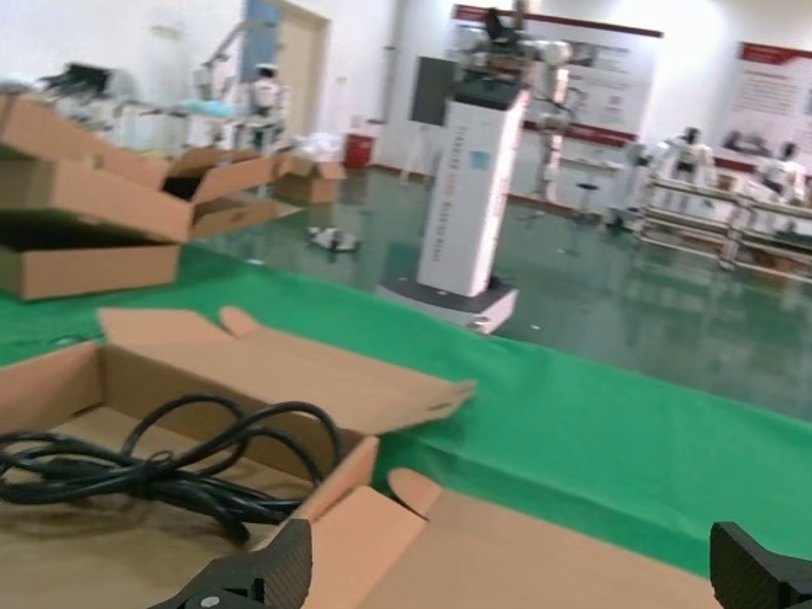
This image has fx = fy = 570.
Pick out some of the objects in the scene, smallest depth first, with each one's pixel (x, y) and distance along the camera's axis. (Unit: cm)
black coiled cable: [37, 468], 32.0 cm
open cardboard box: [29, 128], 56.1 cm
open cardboard box: [68, 227], 65.1 cm
open cardboard box: [211, 179], 75.0 cm
white humanoid robot: [266, 105], 553.2 cm
open cardboard box: [299, 179], 587.3 cm
white humanoid robot: [782, 180], 608.5 cm
white humanoid robot: [684, 157], 625.3 cm
red white wall poster: [612, 66], 644.7 cm
black stool: [584, 214], 680.2 cm
red bin: [359, 148], 708.2 cm

